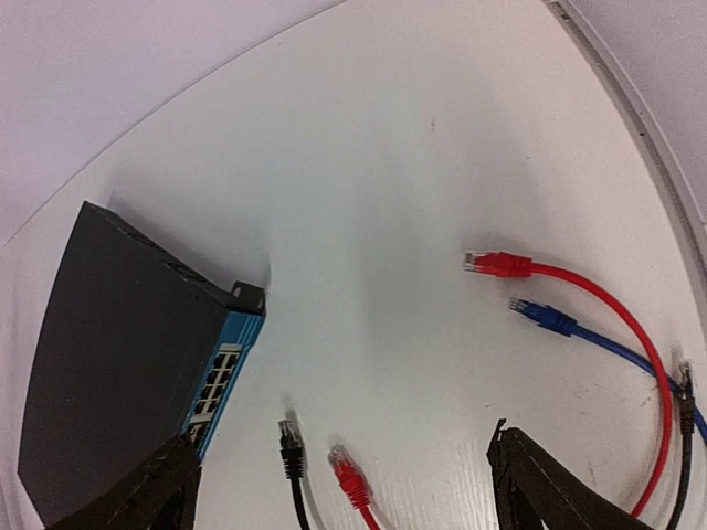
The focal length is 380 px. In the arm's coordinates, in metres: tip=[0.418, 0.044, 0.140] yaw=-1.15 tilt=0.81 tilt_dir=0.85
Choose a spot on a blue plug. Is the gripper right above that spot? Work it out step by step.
Blue plug: pixel (541, 315)
Where the gripper would land: (436, 401)
Error right in the picture ≈ 0.067 m
Error up in the picture ≈ 0.048 m
Picture right, in the arm's axes = (cos(yaw), sin(yaw)) = (cos(-1.15), sin(-1.15)) = (0.408, -0.913)
Picture up, in the arm's axes = (-sin(yaw), cos(yaw)) = (0.913, 0.408)
Move = error right × picture right + error up × picture up = 0.067 × (0.408, -0.913) + 0.048 × (0.913, 0.408) = (0.071, -0.042) m
Goal = tip + move = (0.418, 0.044) + (0.071, -0.042) = (0.489, 0.002) m
Length of the move = √(0.071² + (-0.042)²) = 0.082 m
Lined up (within 0.02 m)? 0.082 ≥ 0.02, so no
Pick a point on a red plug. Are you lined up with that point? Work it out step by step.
Red plug: pixel (348, 475)
Where the gripper would land: (436, 401)
Error right in the picture ≈ -0.058 m
Error up in the picture ≈ -0.051 m
Picture right, in the arm's axes = (cos(yaw), sin(yaw)) = (cos(-1.15), sin(-1.15)) = (0.408, -0.913)
Picture up, in the arm's axes = (-sin(yaw), cos(yaw)) = (0.913, 0.408)
Move = error right × picture right + error up × picture up = -0.058 × (0.408, -0.913) + (-0.051) × (0.913, 0.408) = (-0.070, 0.032) m
Goal = tip + move = (0.418, 0.044) + (-0.070, 0.032) = (0.348, 0.076) m
Length of the move = √((-0.070)² + 0.032²) = 0.077 m
Lined up (within 0.02 m)? 0.077 ≥ 0.02, so no
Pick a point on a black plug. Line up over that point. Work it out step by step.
Black plug: pixel (291, 436)
Where the gripper would land: (436, 401)
Error right in the picture ≈ -0.103 m
Error up in the picture ≈ -0.027 m
Picture right, in the arm's axes = (cos(yaw), sin(yaw)) = (cos(-1.15), sin(-1.15)) = (0.408, -0.913)
Picture up, in the arm's axes = (-sin(yaw), cos(yaw)) = (0.913, 0.408)
Move = error right × picture right + error up × picture up = -0.103 × (0.408, -0.913) + (-0.027) × (0.913, 0.408) = (-0.067, 0.083) m
Goal = tip + move = (0.418, 0.044) + (-0.067, 0.083) = (0.351, 0.127) m
Length of the move = √((-0.067)² + 0.083²) = 0.107 m
Lined up before moving (within 0.02 m)? 0.107 ≥ 0.02, so no
